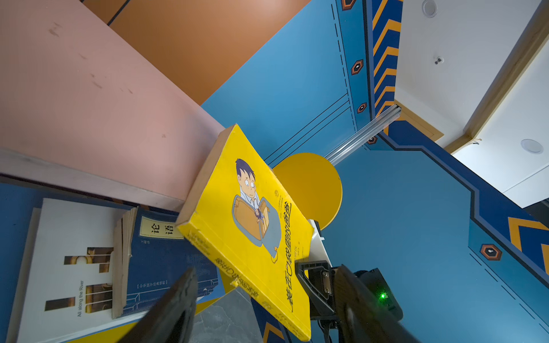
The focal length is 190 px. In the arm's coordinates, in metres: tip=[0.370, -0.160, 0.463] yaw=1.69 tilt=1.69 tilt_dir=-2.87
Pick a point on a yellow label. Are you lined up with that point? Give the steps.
Yellow label: pixel (157, 229)
Spot straight below the gripper: (201, 324)
Gap right in the picture ≈ -0.029 m
Gap up in the picture ≈ 0.231 m
Picture right, in the arm's axes = (cos(yaw), sin(yaw)) = (cos(1.69), sin(1.69)) = (-0.119, 0.993)
Picture up, in the arm's axes = (-sin(yaw), cos(yaw)) = (-0.993, -0.119)
Move = gap right * picture right + gap up * picture up = -0.029 * (-0.119, 0.993) + 0.231 * (-0.993, -0.119) = (-0.226, -0.056) m
Goal = tip + move = (0.370, -0.160) + (-0.226, -0.056) = (0.144, -0.216) m
Length of the move = sqrt((-0.226)^2 + (-0.056)^2) = 0.233 m
Lined up (within 0.02 m)? 0.233 >= 0.02, so no
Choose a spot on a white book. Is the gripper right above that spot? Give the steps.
White book: pixel (67, 305)
Spot straight below the gripper: (201, 324)
Gap right in the picture ≈ -0.039 m
Gap up in the picture ≈ 0.111 m
Picture right, in the arm's axes = (cos(yaw), sin(yaw)) = (cos(1.69), sin(1.69)) = (-0.119, 0.993)
Picture up, in the arm's axes = (-sin(yaw), cos(yaw)) = (-0.993, -0.119)
Move = gap right * picture right + gap up * picture up = -0.039 * (-0.119, 0.993) + 0.111 * (-0.993, -0.119) = (-0.106, -0.052) m
Goal = tip + move = (0.370, -0.160) + (-0.106, -0.052) = (0.264, -0.212) m
Length of the move = sqrt((-0.106)^2 + (-0.052)^2) = 0.118 m
Lined up (within 0.02 m)? 0.118 >= 0.02, so no
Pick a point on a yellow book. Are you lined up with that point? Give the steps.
Yellow book: pixel (241, 219)
Spot straight below the gripper: (201, 324)
Gap right in the picture ≈ -0.004 m
Gap up in the picture ≈ 0.077 m
Picture right, in the arm's axes = (cos(yaw), sin(yaw)) = (cos(1.69), sin(1.69)) = (-0.119, 0.993)
Picture up, in the arm's axes = (-sin(yaw), cos(yaw)) = (-0.993, -0.119)
Move = gap right * picture right + gap up * picture up = -0.004 * (-0.119, 0.993) + 0.077 * (-0.993, -0.119) = (-0.076, -0.013) m
Goal = tip + move = (0.370, -0.160) + (-0.076, -0.013) = (0.294, -0.173) m
Length of the move = sqrt((-0.076)^2 + (-0.013)^2) = 0.077 m
Lined up (within 0.02 m)? 0.077 >= 0.02, so no
